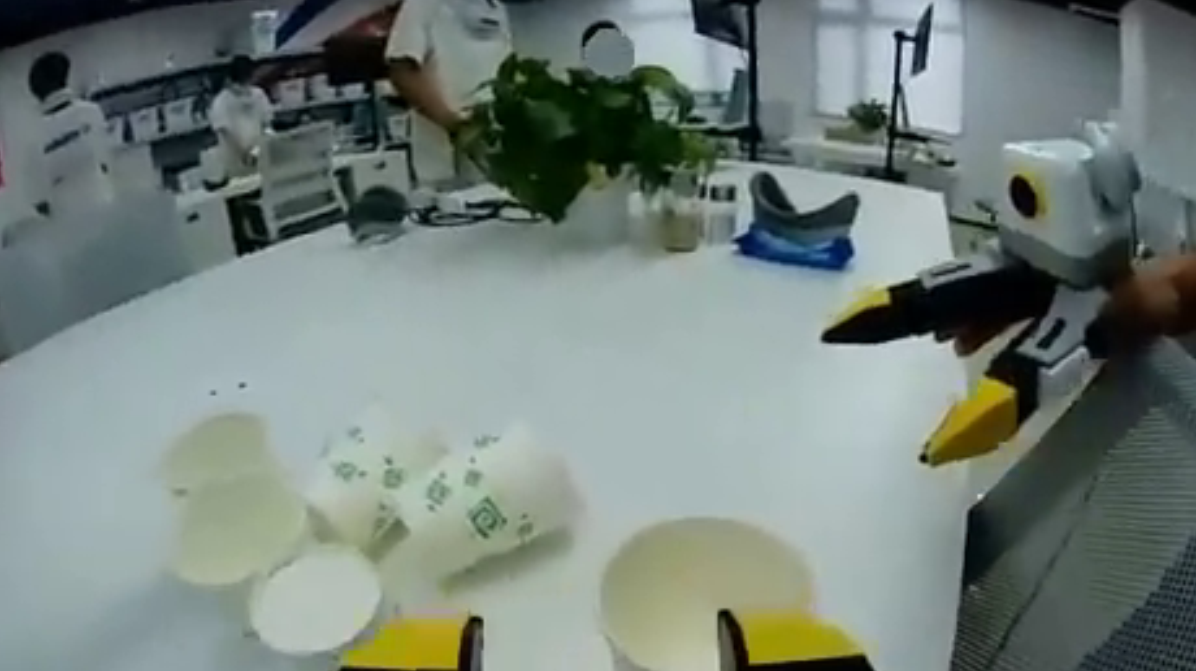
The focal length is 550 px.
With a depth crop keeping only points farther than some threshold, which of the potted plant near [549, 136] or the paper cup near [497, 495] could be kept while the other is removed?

The potted plant.

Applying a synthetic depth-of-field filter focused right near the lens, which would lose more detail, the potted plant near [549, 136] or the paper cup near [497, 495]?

The potted plant.

